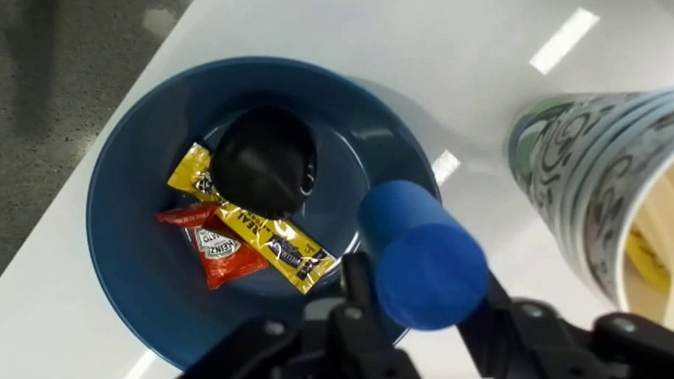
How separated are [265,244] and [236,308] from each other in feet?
0.146

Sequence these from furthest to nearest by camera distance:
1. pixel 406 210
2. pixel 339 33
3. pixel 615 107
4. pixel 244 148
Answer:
1. pixel 339 33
2. pixel 244 148
3. pixel 615 107
4. pixel 406 210

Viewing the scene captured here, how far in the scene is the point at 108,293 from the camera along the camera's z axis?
26.7cm

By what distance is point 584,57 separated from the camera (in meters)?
0.309

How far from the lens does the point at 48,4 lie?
1.137 m

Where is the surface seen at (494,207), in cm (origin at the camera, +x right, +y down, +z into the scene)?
(9.5, 1.1, 33.2)

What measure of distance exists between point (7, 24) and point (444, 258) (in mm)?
1297

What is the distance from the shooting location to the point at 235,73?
251mm

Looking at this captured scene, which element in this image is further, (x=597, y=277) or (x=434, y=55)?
(x=434, y=55)

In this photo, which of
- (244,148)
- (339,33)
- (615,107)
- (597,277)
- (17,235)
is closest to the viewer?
(597,277)

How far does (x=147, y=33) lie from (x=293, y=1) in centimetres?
96.0

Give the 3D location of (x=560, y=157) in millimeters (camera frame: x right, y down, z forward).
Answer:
(90, -13, 224)

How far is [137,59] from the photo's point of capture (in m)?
1.166

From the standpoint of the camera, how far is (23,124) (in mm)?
1210

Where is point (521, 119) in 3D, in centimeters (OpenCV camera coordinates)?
(10.2, -3.8, 30.7)

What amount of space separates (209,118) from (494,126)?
162 millimetres

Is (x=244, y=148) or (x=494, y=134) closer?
(x=244, y=148)

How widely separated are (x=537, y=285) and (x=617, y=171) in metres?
0.186

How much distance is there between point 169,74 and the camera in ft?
1.012

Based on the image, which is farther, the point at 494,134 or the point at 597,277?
the point at 494,134

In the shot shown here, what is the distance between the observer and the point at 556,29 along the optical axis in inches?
11.97

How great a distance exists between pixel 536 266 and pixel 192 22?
9.89 inches

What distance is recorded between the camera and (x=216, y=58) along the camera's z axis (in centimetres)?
30.6
